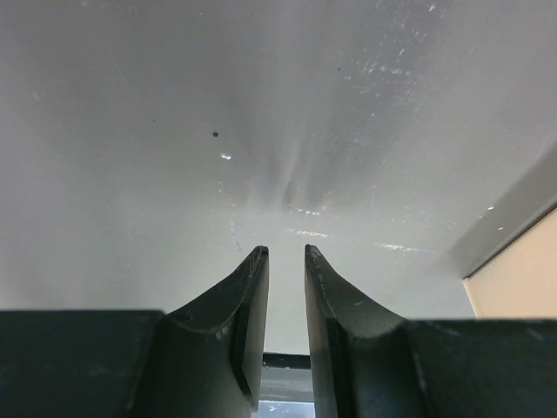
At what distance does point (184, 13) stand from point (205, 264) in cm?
13.8

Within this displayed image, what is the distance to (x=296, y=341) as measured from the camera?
30.0 centimetres

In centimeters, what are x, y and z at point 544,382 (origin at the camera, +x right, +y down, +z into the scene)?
(2.3, 1.5, 3.0)

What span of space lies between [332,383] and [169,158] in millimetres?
109

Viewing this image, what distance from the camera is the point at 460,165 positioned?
145 mm

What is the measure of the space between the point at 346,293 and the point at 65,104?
115 millimetres

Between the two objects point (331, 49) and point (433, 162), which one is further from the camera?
point (433, 162)

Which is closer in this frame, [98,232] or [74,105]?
[74,105]

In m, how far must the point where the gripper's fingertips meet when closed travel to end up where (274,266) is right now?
0.058

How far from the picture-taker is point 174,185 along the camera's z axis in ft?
0.497

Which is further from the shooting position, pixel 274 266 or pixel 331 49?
pixel 274 266

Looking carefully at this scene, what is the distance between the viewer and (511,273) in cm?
18.4

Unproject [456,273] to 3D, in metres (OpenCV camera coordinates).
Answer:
(0.110, 0.040, 0.214)

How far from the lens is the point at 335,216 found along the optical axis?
0.556ft

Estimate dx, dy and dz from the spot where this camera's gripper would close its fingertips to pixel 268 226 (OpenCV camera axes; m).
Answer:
(-0.008, -0.010, 0.026)

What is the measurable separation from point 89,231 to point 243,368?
0.146 m

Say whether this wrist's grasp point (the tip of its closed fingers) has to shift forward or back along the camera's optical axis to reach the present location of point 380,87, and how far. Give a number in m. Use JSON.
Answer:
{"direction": "back", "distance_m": 0.033}

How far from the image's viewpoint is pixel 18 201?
0.158 m

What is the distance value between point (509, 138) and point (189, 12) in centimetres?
12.6

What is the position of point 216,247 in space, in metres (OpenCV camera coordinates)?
(-0.037, 0.021, 0.189)

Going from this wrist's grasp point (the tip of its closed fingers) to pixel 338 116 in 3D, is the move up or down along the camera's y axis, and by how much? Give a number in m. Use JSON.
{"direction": "up", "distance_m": 0.054}

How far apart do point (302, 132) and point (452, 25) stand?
5.9 centimetres

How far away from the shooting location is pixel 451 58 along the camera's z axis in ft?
0.358

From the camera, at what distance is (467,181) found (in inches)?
5.99

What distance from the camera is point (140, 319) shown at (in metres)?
0.034

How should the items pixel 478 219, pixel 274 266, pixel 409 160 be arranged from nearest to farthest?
1. pixel 409 160
2. pixel 478 219
3. pixel 274 266

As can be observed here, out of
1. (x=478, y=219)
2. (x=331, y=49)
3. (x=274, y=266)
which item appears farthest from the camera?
(x=274, y=266)
